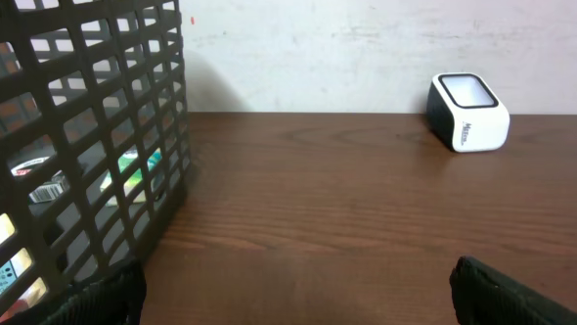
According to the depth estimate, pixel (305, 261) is 30.9 cm from the camera.
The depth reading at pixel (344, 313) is 26.1 cm.
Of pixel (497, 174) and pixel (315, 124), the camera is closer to pixel (497, 174).
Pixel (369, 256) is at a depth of 31.1 cm.
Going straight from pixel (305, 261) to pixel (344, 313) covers 6.3 cm.
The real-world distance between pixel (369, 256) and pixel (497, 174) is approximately 24.5 cm.
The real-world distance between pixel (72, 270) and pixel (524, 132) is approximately 64.0 cm.
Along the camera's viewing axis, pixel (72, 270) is 19.8 cm out.
